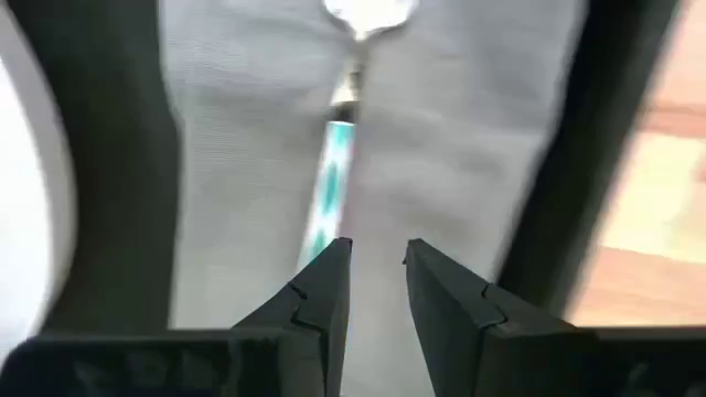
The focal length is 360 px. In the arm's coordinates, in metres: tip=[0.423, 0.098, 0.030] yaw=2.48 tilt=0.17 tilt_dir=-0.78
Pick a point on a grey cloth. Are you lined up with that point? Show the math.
Grey cloth: pixel (464, 78)
Spot straight below the gripper: (393, 224)
Gap right in the image: about 0.020 m
Gap up in the image: about 0.052 m
Image right, in the arm's axes = (cos(yaw), sin(yaw)) = (cos(2.48), sin(2.48)) = (-0.789, 0.614)
Image up, in the arm's axes = (-sin(yaw), cos(yaw)) = (-0.614, -0.789)
Move = gap right * image right + gap up * image up = 0.020 * (-0.789, 0.614) + 0.052 * (-0.614, -0.789) = (-0.048, -0.029) m
Target = tip + move = (0.423, 0.098) + (-0.048, -0.029) = (0.375, 0.069) m
Distance to move = sqrt((-0.048)^2 + (-0.029)^2) = 0.056 m
Lined up (within 0.02 m)? 0.056 >= 0.02, so no
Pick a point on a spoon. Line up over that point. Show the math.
Spoon: pixel (361, 18)
Spot straight below the gripper: (393, 224)
Gap right in the image: about -0.013 m
Gap up in the image: about 0.070 m
Image right, in the arm's axes = (cos(yaw), sin(yaw)) = (cos(2.48), sin(2.48)) = (-0.789, 0.614)
Image up, in the arm's axes = (-sin(yaw), cos(yaw)) = (-0.614, -0.789)
Move = gap right * image right + gap up * image up = -0.013 * (-0.789, 0.614) + 0.070 * (-0.614, -0.789) = (-0.033, -0.063) m
Target = tip + move = (0.423, 0.098) + (-0.033, -0.063) = (0.390, 0.035) m
Distance to move = sqrt((-0.033)^2 + (-0.063)^2) = 0.071 m
Lined up to begin with (within 0.02 m)? 0.071 >= 0.02, so no
